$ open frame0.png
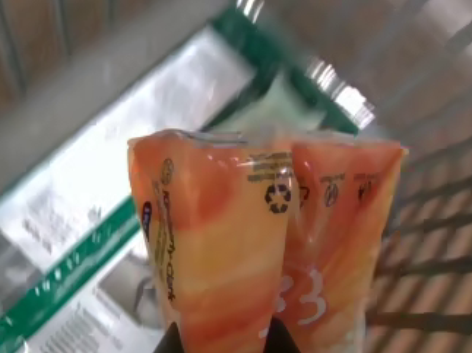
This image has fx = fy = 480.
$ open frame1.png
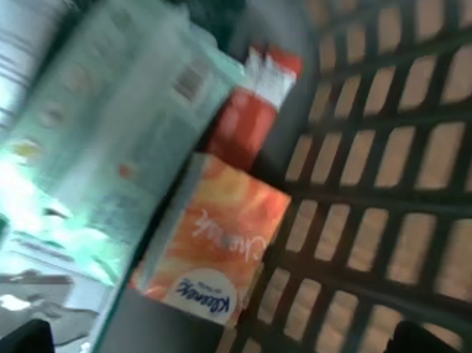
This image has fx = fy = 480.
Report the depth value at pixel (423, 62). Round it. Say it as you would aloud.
twenty centimetres
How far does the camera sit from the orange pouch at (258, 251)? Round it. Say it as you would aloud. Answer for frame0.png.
seven centimetres
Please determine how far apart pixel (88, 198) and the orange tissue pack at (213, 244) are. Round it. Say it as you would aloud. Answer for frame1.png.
six centimetres
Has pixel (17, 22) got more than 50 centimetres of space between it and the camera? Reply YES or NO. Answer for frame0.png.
NO
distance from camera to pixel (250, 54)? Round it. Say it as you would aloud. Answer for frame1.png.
twenty-six centimetres
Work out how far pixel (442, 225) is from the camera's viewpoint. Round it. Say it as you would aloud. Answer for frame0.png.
twenty-eight centimetres
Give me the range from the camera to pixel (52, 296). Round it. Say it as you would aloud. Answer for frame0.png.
twenty-five centimetres
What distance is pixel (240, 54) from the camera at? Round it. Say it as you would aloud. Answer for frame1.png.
twenty-six centimetres
